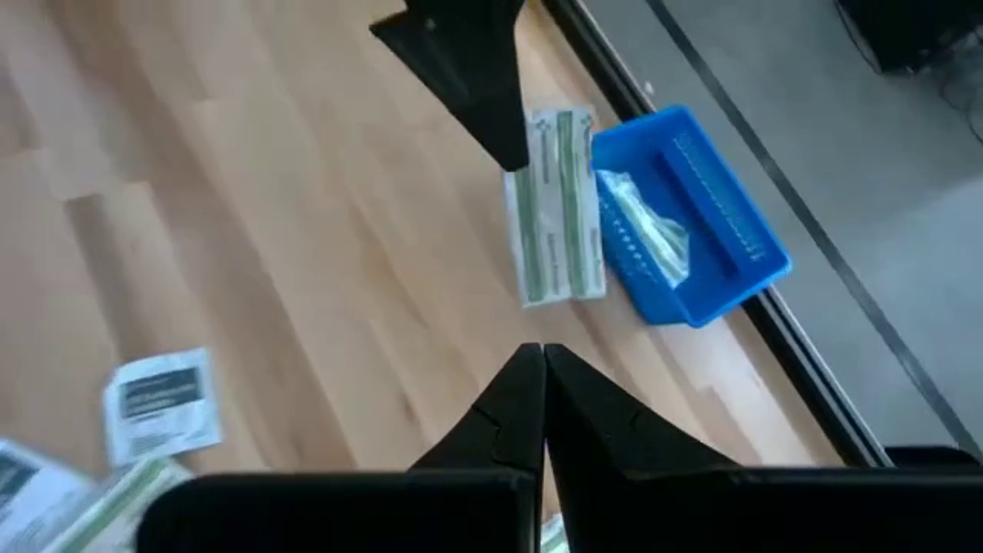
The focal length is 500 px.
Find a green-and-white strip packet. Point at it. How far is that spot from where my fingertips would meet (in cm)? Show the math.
Where the fingertips would meet: pixel (548, 363), depth ≈ 10.9 cm
Green-and-white strip packet: pixel (550, 189), depth ≈ 20.6 cm
Forward = object depth − fingertip depth = 20.6 − 10.9 = 9.7 cm
Right of the fingertips ≈ 1.0 cm
Down from the fingertips ≈ -5.5 cm
Total distance = √(forward² + right² + down²) = √(9.7² + 1.0² + (-5.5)²) = 11.2 cm
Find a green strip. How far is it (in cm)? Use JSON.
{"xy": [564, 117], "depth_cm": 20.4}
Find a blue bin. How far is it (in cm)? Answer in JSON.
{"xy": [656, 148], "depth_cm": 41.9}
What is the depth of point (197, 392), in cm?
27.9
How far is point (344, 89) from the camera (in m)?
0.38
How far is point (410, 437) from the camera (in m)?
0.30
